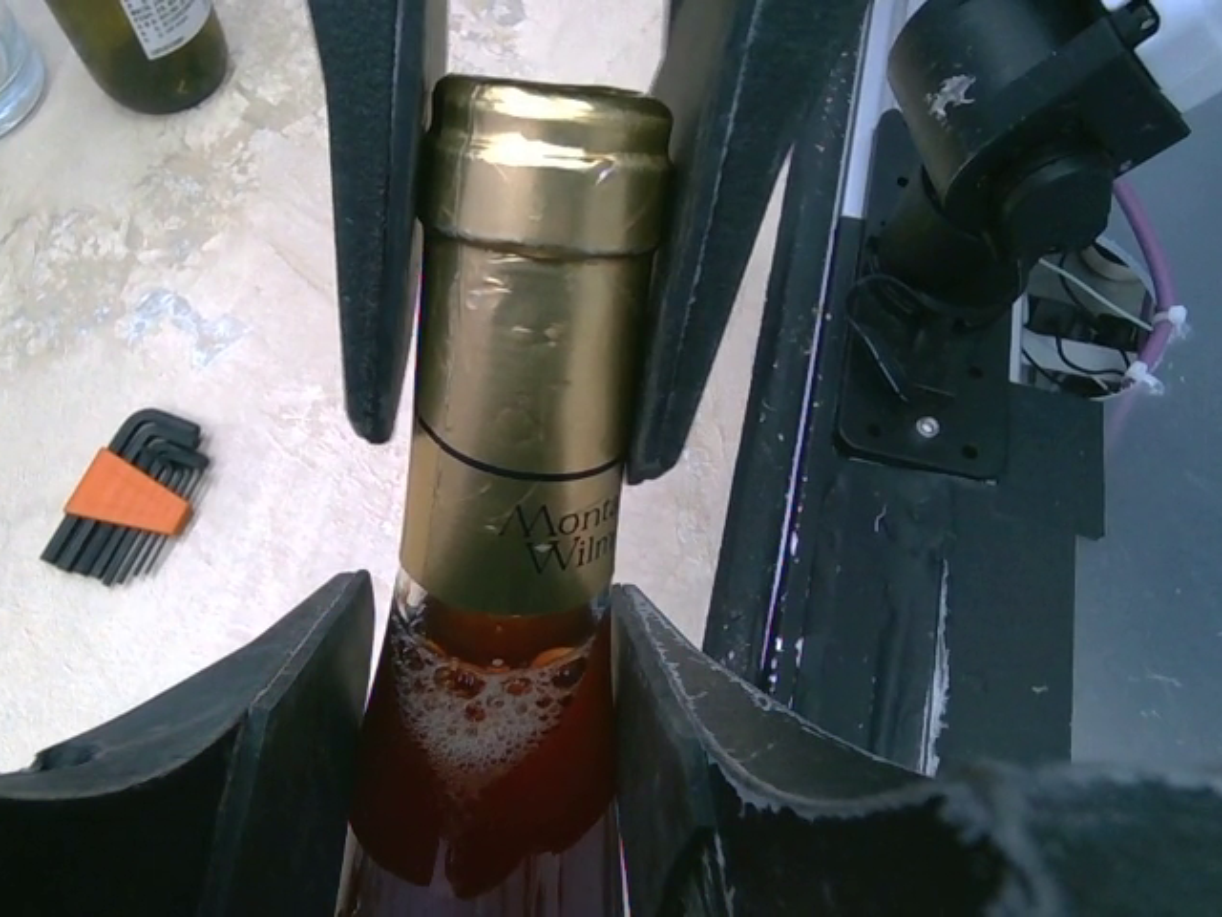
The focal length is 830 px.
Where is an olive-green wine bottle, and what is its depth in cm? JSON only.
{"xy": [153, 48], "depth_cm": 40.6}
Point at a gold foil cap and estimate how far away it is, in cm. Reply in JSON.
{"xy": [564, 144], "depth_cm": 8.4}
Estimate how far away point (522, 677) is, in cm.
11.3
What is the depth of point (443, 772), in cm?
11.6
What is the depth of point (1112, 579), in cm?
32.9
